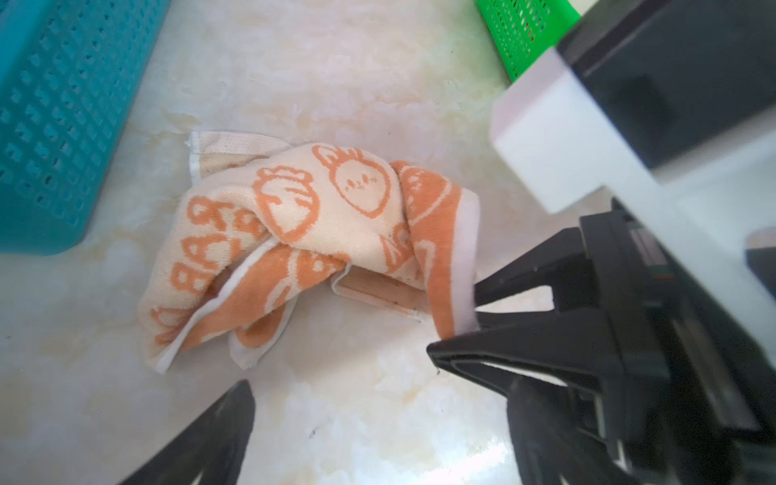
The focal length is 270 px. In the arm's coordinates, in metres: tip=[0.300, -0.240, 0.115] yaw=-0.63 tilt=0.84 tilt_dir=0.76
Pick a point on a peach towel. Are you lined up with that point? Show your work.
Peach towel: pixel (336, 201)
Where the gripper would land if it went straight down: (346, 374)
Offset right in the picture ≈ -0.017 m
Offset up in the picture ≈ 0.096 m
Picture right, in the arm's axes = (cos(yaw), sin(yaw)) = (cos(-0.63), sin(-0.63)) = (0.808, -0.589)
Picture up, in the arm's axes = (-sin(yaw), cos(yaw)) = (0.589, 0.808)
Move = offset right × picture right + offset up × picture up = -0.017 × (0.808, -0.589) + 0.096 × (0.589, 0.808) = (0.043, 0.088) m
New position = tip + move = (0.300, -0.240) + (0.043, 0.088) = (0.343, -0.152) m
Distance to move = √(0.043² + 0.088²) = 0.098 m
Lined up (within 0.02 m)? 0.098 ≥ 0.02, so no
